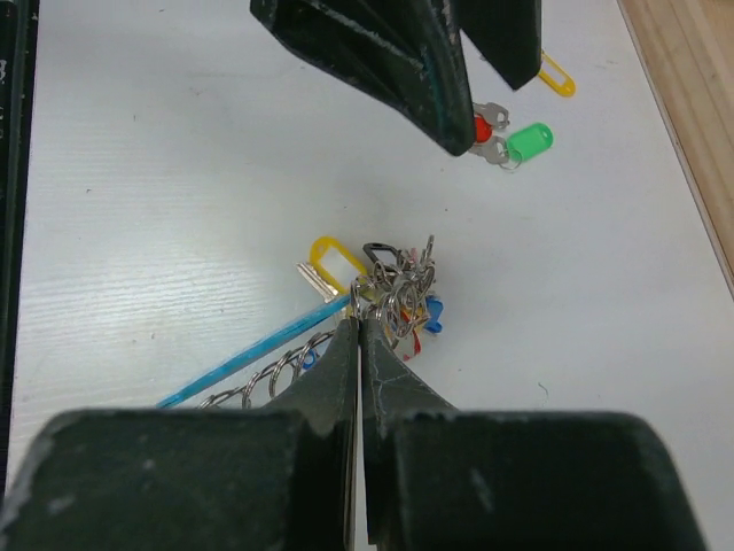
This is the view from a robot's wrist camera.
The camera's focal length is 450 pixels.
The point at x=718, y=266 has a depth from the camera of 14.0 inches.
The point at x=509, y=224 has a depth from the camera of 12.9 inches.
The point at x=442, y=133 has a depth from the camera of 6.3 inches.
